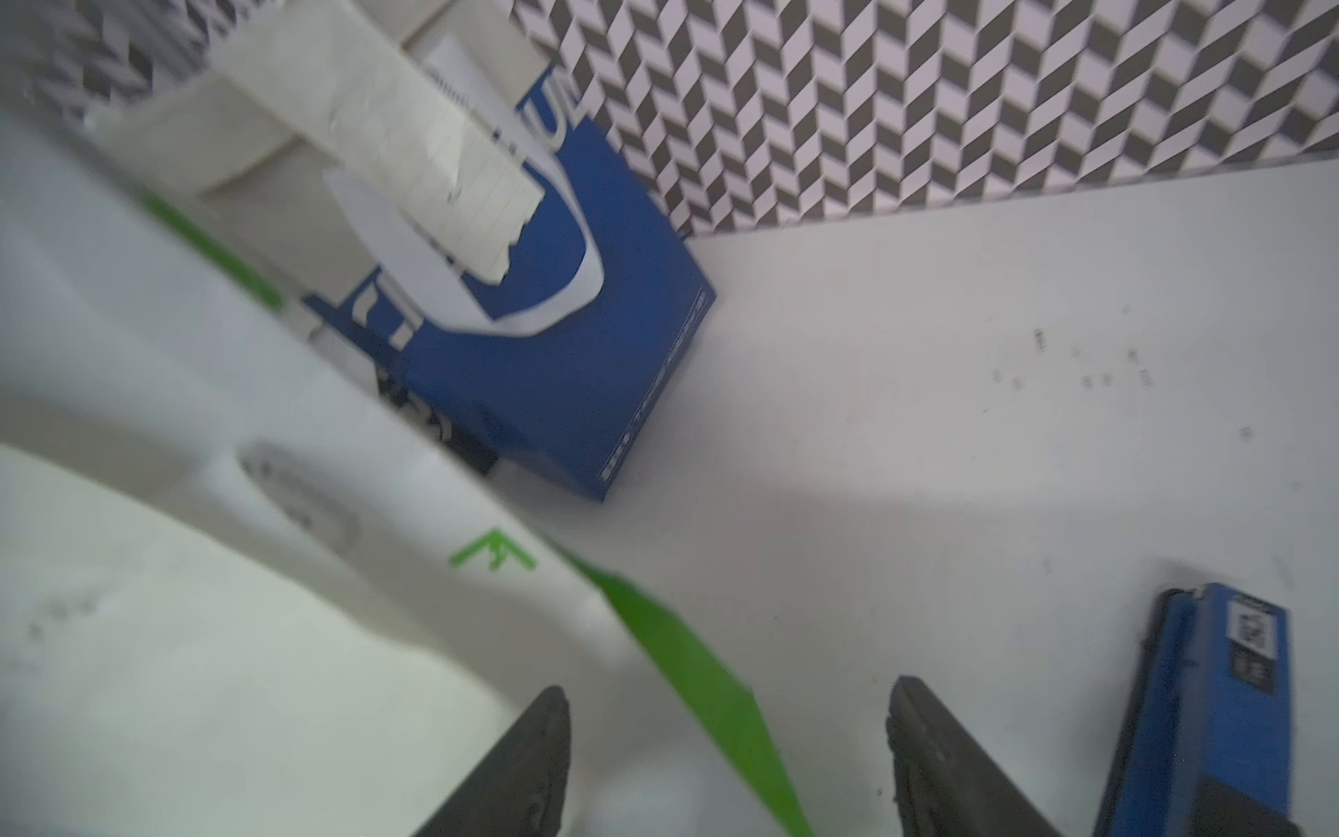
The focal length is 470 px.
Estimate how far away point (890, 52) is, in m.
0.367
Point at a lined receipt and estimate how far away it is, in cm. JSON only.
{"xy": [309, 59], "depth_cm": 22.5}
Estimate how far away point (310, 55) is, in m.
0.226
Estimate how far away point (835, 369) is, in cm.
35.8
